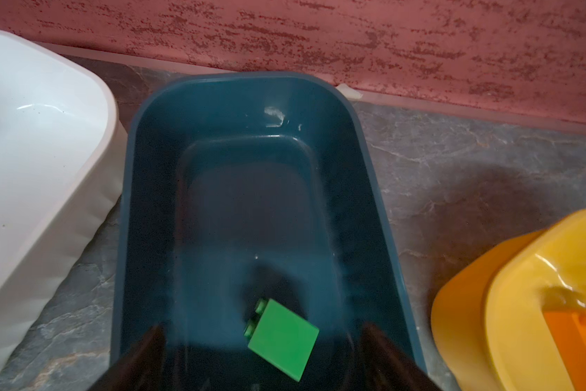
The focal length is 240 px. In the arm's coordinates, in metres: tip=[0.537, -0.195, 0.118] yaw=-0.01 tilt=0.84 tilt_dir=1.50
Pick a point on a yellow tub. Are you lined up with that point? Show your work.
Yellow tub: pixel (538, 272)
Spot straight below the gripper: (253, 323)
Error right in the image ≈ 0.255 m
Error up in the image ≈ 0.032 m
Image right, in the arm's axes = (cos(yaw), sin(yaw)) = (cos(-0.01), sin(-0.01)) = (1.000, -0.010)
Image up, in the arm's axes = (-sin(yaw), cos(yaw)) = (0.010, 1.000)
Move = error right · image right + error up · image up = 0.255 · (1.000, -0.010) + 0.032 · (0.010, 1.000) = (0.255, 0.029) m
Target = tip + move = (0.537, -0.195) + (0.255, 0.029) = (0.792, -0.166) m
Distance to move = √(0.255² + 0.029²) = 0.257 m
Lined up (within 0.02 m)? 0.257 ≥ 0.02, so no
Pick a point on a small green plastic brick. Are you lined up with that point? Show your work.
Small green plastic brick: pixel (284, 337)
Spot straight below the gripper: (253, 323)
Error right in the image ≈ 0.020 m
Error up in the image ≈ -0.008 m
Image right, in the arm's axes = (cos(yaw), sin(yaw)) = (cos(-0.01), sin(-0.01)) = (1.000, -0.010)
Image up, in the arm's axes = (-sin(yaw), cos(yaw)) = (0.010, 1.000)
Move = error right · image right + error up · image up = 0.020 · (1.000, -0.010) + (-0.008) · (0.010, 1.000) = (0.020, -0.008) m
Target = tip + move = (0.537, -0.195) + (0.020, -0.008) = (0.557, -0.203) m
Distance to move = √(0.020² + (-0.008)²) = 0.022 m
Lined up (within 0.02 m)? 0.022 ≥ 0.02, so no
